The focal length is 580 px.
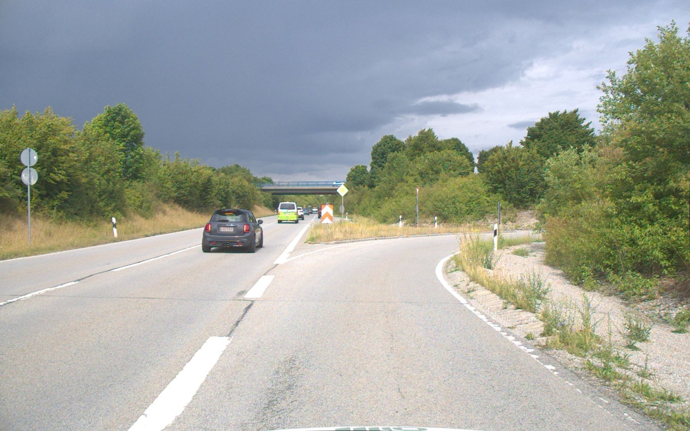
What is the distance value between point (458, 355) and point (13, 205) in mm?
25458

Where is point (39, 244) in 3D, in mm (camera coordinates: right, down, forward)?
(-10972, 1103, 20472)

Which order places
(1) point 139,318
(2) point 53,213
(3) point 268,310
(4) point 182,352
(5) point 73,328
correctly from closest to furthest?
(4) point 182,352, (5) point 73,328, (1) point 139,318, (3) point 268,310, (2) point 53,213

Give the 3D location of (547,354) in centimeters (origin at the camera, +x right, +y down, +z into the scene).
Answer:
(208, 143, 612)

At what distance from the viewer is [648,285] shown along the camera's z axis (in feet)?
36.2

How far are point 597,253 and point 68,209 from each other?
26584 millimetres

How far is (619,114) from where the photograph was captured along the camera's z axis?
43.9 ft

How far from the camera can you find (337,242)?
2447 centimetres

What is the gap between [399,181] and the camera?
65.8 meters

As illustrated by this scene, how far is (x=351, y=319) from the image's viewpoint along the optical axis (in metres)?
7.93

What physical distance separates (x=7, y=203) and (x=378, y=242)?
16.2m

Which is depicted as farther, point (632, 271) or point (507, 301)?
point (632, 271)

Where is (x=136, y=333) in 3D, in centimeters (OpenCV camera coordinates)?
(-255, 138, 691)

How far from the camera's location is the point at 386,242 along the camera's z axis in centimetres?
2513

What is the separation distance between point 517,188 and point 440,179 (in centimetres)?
872

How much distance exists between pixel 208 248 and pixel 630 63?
43.1 feet

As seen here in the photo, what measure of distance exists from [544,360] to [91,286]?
837 centimetres

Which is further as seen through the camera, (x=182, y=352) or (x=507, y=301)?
(x=507, y=301)

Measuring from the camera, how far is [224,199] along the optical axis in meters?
78.1

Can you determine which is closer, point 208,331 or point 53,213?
point 208,331

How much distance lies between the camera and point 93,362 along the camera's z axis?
5697 mm

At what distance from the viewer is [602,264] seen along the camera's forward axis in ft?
42.1

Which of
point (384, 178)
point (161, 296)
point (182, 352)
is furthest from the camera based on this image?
point (384, 178)
